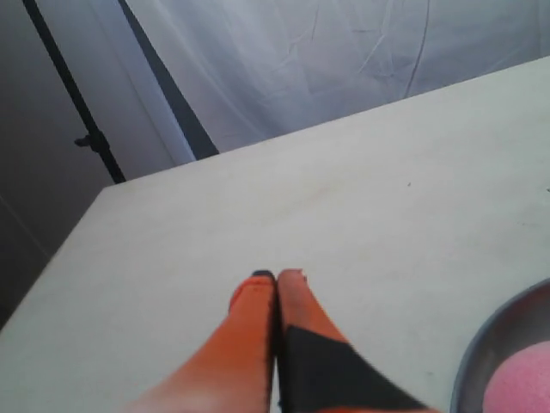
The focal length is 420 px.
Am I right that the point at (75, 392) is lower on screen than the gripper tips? Yes.
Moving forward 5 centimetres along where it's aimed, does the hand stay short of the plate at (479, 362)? Yes.
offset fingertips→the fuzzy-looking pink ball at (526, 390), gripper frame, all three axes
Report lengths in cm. right by 12.7; down by 10.0; forward by 6.6
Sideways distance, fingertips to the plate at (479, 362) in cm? right by 12.4
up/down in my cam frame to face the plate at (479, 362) down
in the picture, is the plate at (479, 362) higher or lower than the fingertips Lower.
